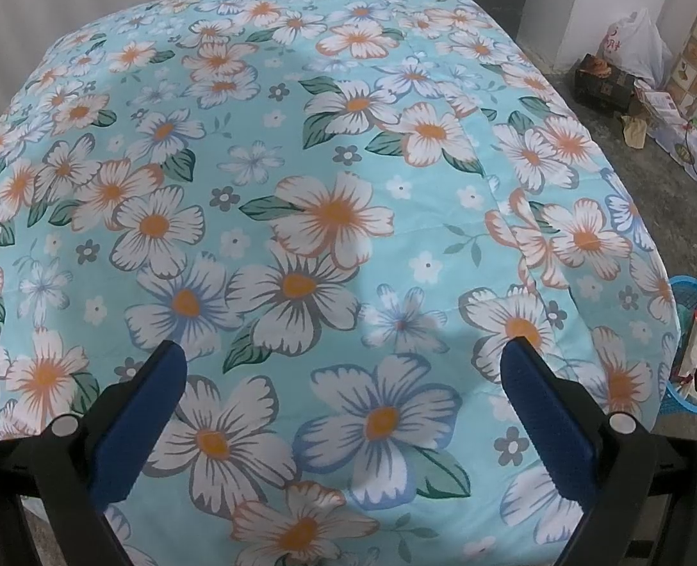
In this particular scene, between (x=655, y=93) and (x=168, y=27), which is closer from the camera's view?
(x=168, y=27)

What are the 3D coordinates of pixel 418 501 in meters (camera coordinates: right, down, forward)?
(0.030, 0.096, 0.152)

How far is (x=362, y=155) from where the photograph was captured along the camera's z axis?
0.253m

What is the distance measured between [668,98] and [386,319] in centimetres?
152.3

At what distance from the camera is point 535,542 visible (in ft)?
0.466

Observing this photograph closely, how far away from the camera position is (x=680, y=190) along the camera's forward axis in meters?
0.911

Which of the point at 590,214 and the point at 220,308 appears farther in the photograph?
the point at 590,214

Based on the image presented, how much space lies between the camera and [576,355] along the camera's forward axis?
0.192m

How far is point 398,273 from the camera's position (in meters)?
0.216

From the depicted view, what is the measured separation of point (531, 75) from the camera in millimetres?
329

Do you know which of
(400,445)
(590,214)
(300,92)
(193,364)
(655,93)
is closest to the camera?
(400,445)

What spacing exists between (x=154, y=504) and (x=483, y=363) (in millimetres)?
174

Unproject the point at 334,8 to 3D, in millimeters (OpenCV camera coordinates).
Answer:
(-16, -307, 367)

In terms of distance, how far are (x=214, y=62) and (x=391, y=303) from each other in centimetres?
28.9

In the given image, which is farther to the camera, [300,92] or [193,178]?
[300,92]

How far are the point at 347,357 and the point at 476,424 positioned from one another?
71 millimetres

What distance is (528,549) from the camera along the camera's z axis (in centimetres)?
14.2

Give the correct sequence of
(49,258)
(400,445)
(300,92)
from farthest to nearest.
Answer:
(300,92), (49,258), (400,445)

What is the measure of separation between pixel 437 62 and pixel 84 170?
1.068 ft

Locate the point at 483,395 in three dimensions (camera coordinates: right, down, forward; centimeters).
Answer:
(6.5, 5.6, 17.9)

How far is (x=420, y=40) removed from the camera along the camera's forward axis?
338 mm

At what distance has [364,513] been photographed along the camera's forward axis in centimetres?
15.6

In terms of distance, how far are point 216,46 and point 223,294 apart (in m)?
0.284
